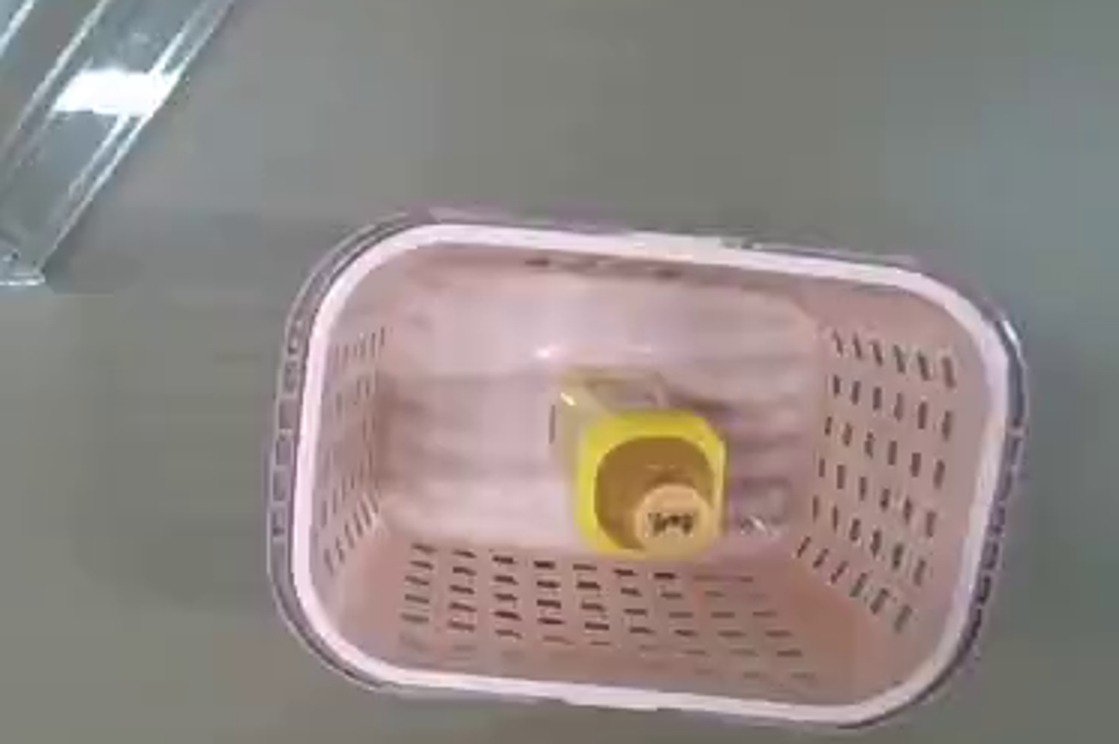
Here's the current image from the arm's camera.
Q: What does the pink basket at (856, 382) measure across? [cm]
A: 19.9 cm
